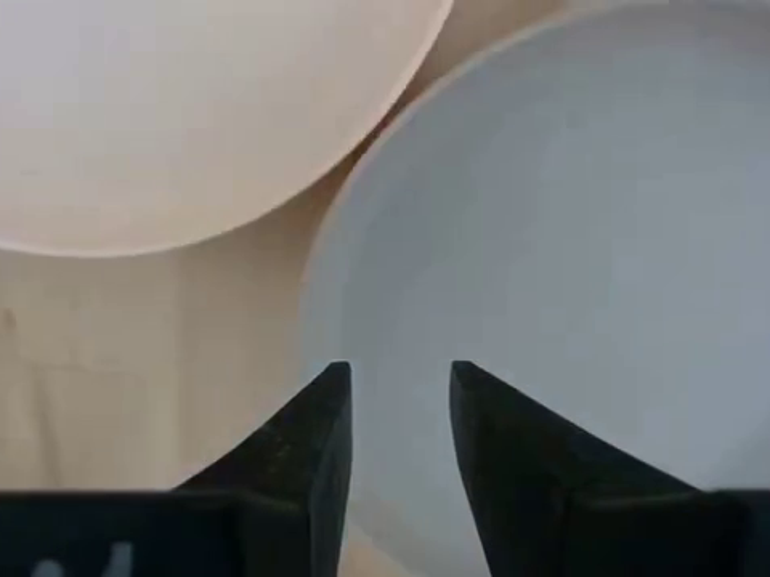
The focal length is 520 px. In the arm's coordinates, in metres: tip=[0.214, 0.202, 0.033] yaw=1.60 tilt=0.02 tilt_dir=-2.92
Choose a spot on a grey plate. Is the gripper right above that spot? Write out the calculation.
Grey plate: at (597, 233)
Spot straight below the gripper: (395, 308)
Error right in the picture ≈ 0.055 m
Error up in the picture ≈ 0.021 m
Picture right, in the arm's axes = (cos(yaw), sin(yaw)) = (cos(1.60), sin(1.60)) = (-0.029, 1.000)
Picture up, in the arm's axes = (-sin(yaw), cos(yaw)) = (-1.000, -0.029)
Move = error right × picture right + error up × picture up = 0.055 × (-0.029, 1.000) + 0.021 × (-1.000, -0.029) = (-0.023, 0.054) m
New position = tip + move = (0.214, 0.202) + (-0.023, 0.054) = (0.191, 0.256) m
Distance to move = √((-0.023)² + 0.054²) = 0.059 m
Lined up (within 0.02 m)? 0.059 ≥ 0.02, so no
